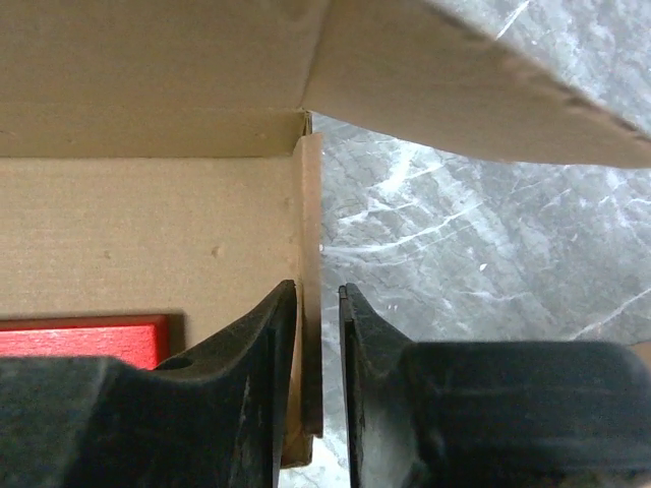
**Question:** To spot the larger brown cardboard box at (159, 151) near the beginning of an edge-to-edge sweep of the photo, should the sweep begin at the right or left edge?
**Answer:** left

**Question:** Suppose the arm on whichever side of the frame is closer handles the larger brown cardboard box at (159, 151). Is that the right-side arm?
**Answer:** no

